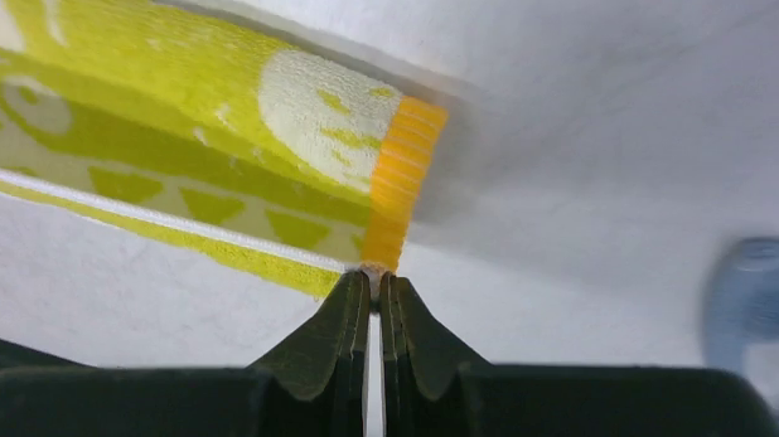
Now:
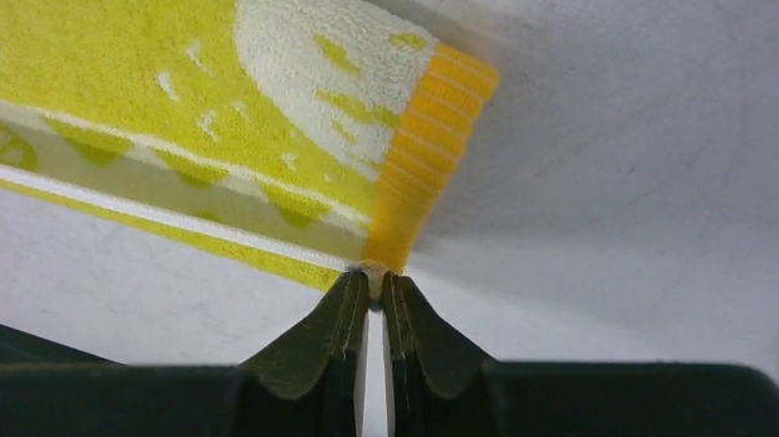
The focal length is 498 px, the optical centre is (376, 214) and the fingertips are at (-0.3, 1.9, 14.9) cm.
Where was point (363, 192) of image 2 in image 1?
[359, 202]
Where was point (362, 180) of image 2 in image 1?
[357, 193]
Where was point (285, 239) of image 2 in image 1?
[294, 245]
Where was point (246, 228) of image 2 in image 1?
[262, 236]
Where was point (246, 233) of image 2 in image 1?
[261, 241]
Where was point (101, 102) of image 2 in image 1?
[148, 151]
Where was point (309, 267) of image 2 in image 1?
[312, 270]
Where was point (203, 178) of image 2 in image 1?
[229, 200]
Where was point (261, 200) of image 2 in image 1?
[276, 213]
